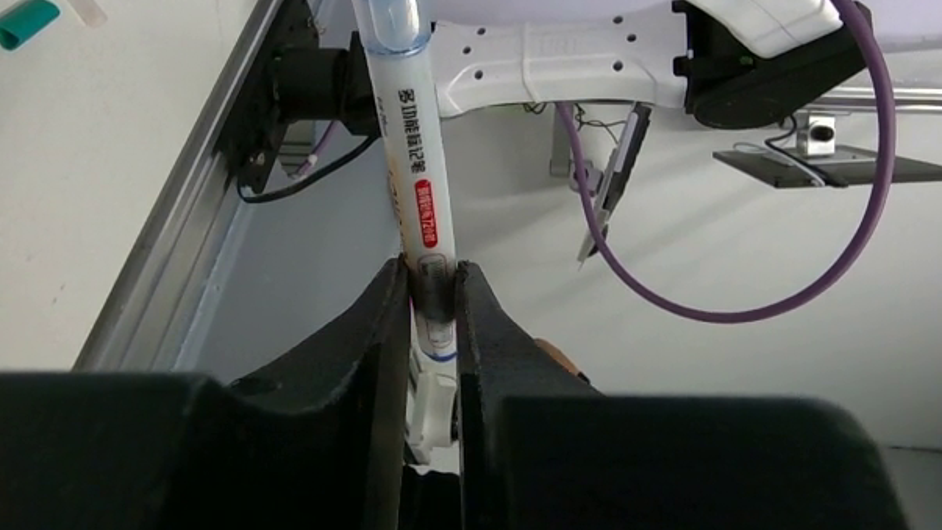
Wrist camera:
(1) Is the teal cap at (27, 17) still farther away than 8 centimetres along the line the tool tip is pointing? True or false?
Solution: true
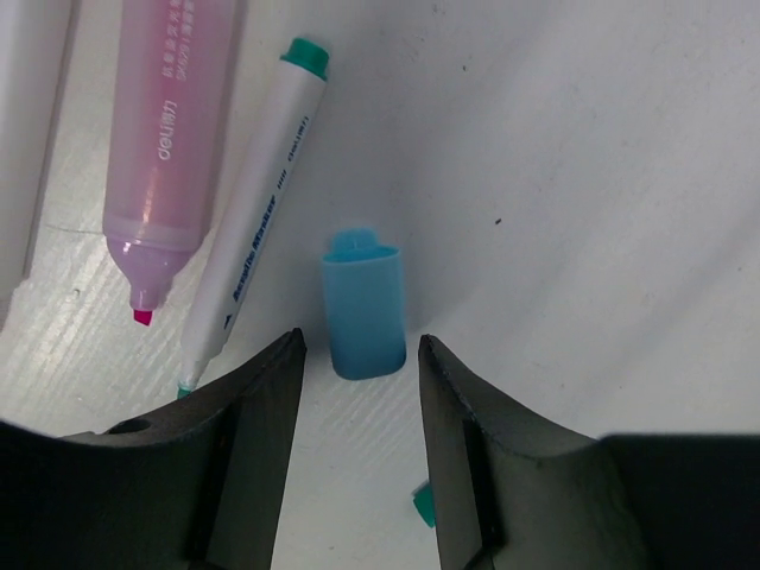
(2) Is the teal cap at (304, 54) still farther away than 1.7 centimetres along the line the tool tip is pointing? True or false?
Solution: true
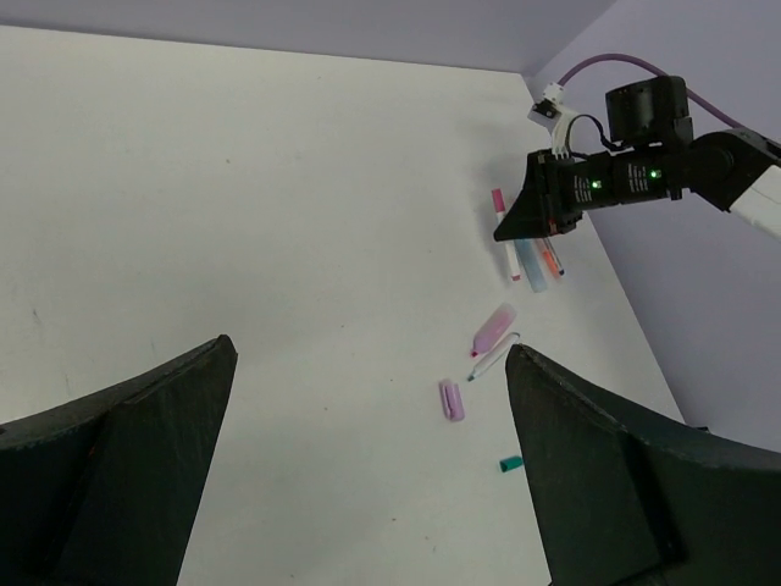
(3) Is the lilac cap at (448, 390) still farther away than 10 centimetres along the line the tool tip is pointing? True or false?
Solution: true
